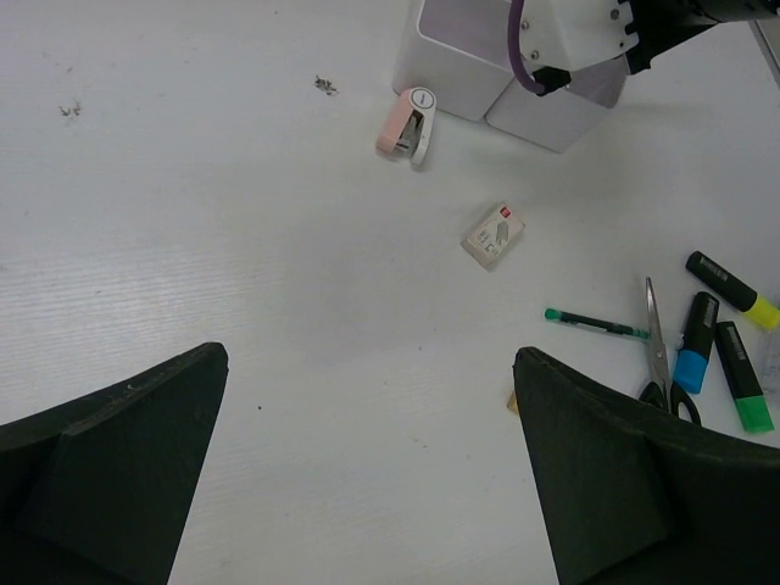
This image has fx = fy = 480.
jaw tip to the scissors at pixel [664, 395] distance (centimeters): 36.7
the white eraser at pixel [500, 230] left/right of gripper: right
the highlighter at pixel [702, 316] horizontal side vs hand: right
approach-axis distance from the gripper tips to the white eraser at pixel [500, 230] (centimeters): 22.1
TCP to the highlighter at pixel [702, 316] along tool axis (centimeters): 18.9
